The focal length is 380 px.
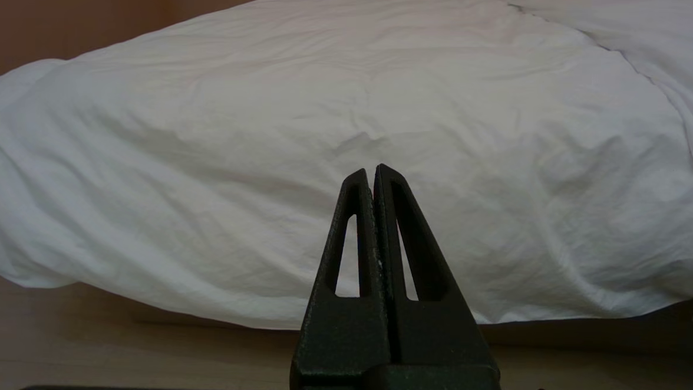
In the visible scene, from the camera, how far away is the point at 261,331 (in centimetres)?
90.2

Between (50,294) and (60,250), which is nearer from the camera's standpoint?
(60,250)

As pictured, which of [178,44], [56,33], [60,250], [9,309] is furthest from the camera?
[56,33]

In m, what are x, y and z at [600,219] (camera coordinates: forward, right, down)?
(0.534, 0.350, 0.033)

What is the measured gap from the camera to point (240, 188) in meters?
0.585

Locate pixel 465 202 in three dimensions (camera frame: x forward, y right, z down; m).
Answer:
(0.533, 0.164, 0.010)

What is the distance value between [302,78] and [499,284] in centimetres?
44.2

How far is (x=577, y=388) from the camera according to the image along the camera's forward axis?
2.501 ft

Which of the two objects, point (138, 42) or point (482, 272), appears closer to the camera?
point (482, 272)

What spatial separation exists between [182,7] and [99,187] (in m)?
2.516

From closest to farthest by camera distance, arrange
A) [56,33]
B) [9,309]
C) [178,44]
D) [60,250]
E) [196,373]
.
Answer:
[60,250], [196,373], [178,44], [9,309], [56,33]

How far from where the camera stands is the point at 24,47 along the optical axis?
1.522 metres

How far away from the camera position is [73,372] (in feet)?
2.694

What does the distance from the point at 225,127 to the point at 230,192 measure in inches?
3.88

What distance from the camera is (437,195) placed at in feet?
1.764

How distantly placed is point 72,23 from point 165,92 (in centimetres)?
163.7

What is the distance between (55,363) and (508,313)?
95.4 centimetres

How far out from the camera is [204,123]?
0.583 metres

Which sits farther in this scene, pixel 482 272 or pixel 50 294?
pixel 50 294

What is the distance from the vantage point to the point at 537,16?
110.3 centimetres

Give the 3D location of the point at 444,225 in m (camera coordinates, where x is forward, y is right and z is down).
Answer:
(0.541, 0.138, 0.043)

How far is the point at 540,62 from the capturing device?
0.666 m

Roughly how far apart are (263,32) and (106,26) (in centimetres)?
150.4
